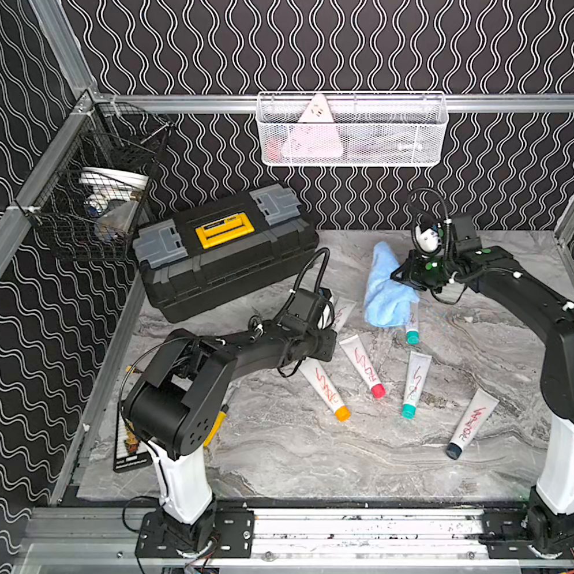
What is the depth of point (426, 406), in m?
0.91
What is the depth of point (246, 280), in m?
1.01
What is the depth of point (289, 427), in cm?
88.3
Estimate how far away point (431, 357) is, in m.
0.98
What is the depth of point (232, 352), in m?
0.55
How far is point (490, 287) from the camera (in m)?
0.69
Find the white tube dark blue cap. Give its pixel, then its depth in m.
(484, 403), 0.912 m
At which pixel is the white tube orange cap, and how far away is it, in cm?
(313, 369), 94.7 cm
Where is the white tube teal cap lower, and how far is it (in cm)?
(417, 367), 95.3 cm
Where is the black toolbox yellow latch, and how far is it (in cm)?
(226, 251), 96.3 cm
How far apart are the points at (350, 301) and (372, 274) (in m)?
0.12
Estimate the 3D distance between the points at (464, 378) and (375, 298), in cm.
27.0
